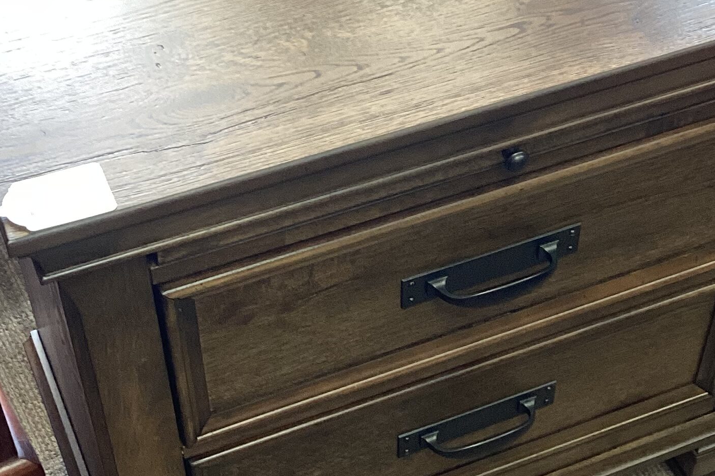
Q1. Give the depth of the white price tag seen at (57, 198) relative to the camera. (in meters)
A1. Around 1.349 m

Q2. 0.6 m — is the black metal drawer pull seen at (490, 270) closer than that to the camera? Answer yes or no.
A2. No

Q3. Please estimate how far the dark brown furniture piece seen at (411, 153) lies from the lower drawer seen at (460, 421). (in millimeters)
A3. Around 365 mm

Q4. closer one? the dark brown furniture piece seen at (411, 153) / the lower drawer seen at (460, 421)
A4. The dark brown furniture piece

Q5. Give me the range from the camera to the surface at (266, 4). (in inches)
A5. Around 58.6 in

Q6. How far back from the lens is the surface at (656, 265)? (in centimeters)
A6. Around 169.3 cm

